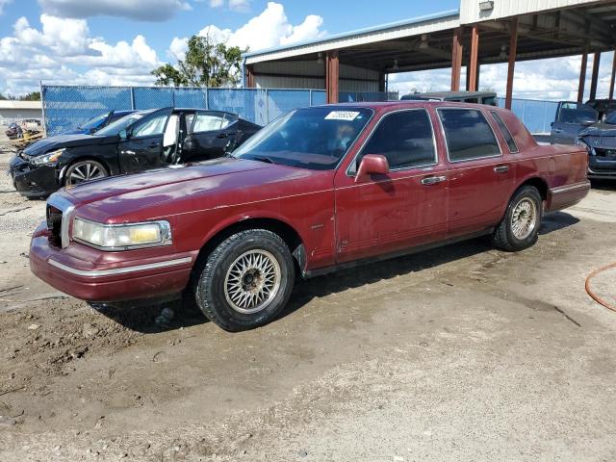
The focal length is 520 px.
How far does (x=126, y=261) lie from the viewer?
329cm

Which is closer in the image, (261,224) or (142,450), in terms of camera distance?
(142,450)

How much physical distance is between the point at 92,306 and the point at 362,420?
240cm

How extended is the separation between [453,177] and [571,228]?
10.9 ft

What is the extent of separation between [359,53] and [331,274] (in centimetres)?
2824

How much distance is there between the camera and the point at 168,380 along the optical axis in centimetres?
319

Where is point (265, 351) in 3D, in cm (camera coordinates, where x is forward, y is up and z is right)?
(356, -83, -30)

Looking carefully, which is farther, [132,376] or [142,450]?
[132,376]

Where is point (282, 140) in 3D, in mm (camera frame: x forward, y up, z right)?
(4730, 835, -234)

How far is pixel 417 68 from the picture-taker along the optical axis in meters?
37.3

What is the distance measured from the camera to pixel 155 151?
9266 millimetres

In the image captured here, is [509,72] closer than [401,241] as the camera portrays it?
No

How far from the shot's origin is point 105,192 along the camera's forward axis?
3721 mm

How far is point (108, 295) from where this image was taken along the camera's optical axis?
3.30m

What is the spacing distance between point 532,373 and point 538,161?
3244mm

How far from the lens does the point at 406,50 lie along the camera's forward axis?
29156mm

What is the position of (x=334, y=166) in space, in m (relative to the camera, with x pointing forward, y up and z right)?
(4.18, 0.53, 0.21)

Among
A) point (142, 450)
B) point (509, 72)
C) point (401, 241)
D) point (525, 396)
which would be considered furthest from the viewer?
point (509, 72)

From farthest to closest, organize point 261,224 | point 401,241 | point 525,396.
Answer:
point 401,241, point 261,224, point 525,396

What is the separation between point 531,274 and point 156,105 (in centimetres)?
1611

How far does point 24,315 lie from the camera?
4.14m

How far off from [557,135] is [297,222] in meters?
10.7

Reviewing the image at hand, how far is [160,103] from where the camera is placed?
18.5 m
